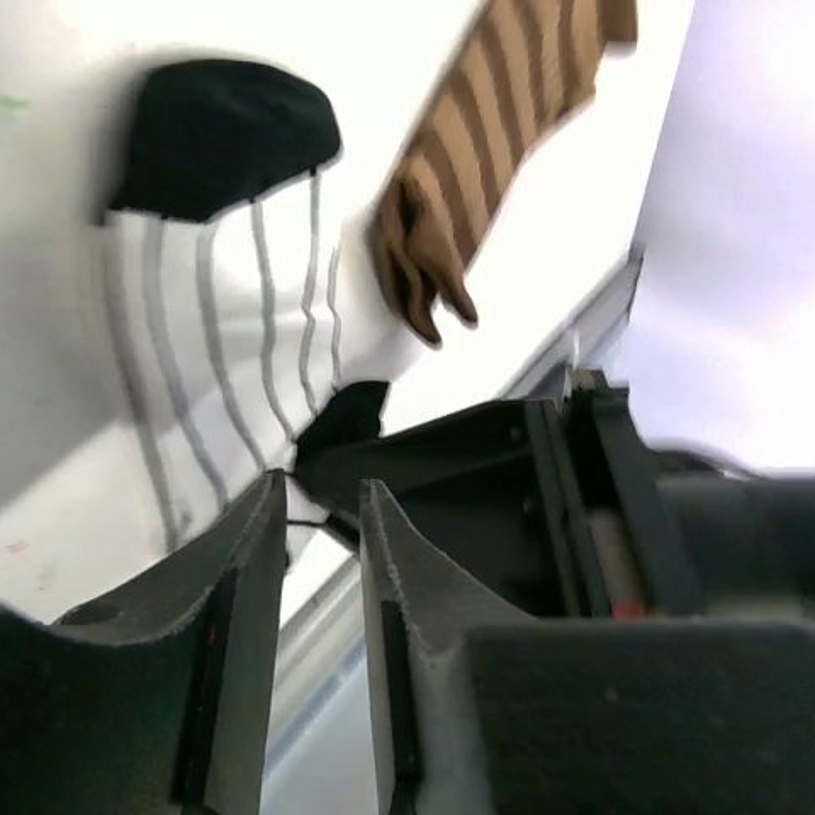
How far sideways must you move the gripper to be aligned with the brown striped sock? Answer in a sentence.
Laterally, the brown striped sock lies away from the gripper tips by 2.9 in right.
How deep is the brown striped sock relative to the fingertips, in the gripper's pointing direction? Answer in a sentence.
Projected onto the approach axis, the distance from the fingertips to the brown striped sock comes to 7.6 in.
